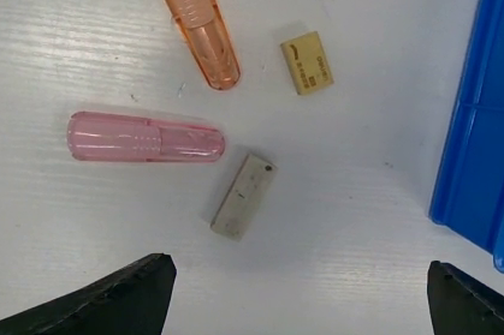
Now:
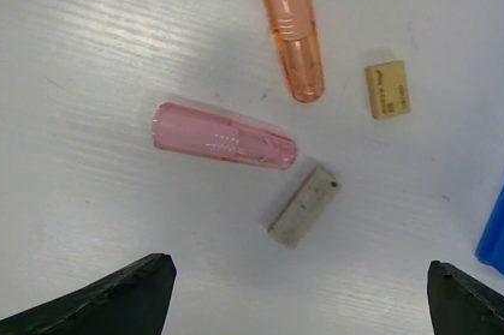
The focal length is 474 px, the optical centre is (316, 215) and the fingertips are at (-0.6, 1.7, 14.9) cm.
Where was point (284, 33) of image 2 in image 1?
[187, 20]
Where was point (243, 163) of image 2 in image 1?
[171, 162]
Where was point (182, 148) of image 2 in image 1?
[103, 156]
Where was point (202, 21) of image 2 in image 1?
[100, 21]
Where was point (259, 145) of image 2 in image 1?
[183, 141]
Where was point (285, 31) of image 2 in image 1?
[188, 19]
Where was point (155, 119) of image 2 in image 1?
[70, 130]
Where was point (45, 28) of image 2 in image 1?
out of view
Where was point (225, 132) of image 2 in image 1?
[145, 133]
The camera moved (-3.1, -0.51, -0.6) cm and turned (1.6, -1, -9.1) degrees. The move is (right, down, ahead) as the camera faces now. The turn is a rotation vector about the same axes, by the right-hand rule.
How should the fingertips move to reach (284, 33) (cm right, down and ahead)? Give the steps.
In image 1: (187, 20)
Lens distortion: small
Without the rotation = (187, 20) rotated by (-1.6, 1, 9.1) degrees = (228, 19)
Shift in x = 228 - 284 = -56 px
Pixels from centre = 228 - 316 = -88 px
Depth = (focal length * move right - pixels from centre * move ahead) / shift = (474 * (-3.1) - (-88) * (-0.6)) / (-56) = (-1469.4 - 52.8) / (-56) = -1522.2 / (-56) = 27.2 cm
Right of the camera = (x - centre x) * depth / focal length = (284 - 316) * 27.2 / 474 = -1.8 cm
Down from the camera = (y - centre y) * depth / focal length = (33 - 215) * 27.2 / 474 = -10.4 cm
From the fingertips = (right, down, depth) - fingertips = (-1.8, -10.4, 27.2) - (-0.6, 1.7, 14.9) = (-1.2, -12.1, 12.3) cm
Between the fingers? no
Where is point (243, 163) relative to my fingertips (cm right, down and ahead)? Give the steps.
In image 1: (171, 162)
Lens distortion: small
Without the rotation = (171, 162) rotated by (-1.6, 1, 9.1) degrees = (189, 154)
Shift in x = 189 - 243 = -54 px
Pixels from centre = 189 - 316 = -127 px
Depth = (focal length * move right - pixels from centre * move ahead) / shift = (474 * (-3.1) - (-127) * (-0.6)) / (-54) = (-1469.4 - 76.2) / (-54) = -1545.6 / (-54) = 28.6 cm
Right of the camera = (x - centre x) * depth / focal length = (243 - 316) * 28.6 / 474 = -4.4 cm
Down from the camera = (y - centre y) * depth / focal length = (163 - 215) * 28.6 / 474 = -3.1 cm
From the fingertips = (right, down, depth) - fingertips = (-4.4, -3.1, 28.6) - (-0.6, 1.7, 14.9) = (-3.8, -4.8, 13.7) cm
Between the fingers? no
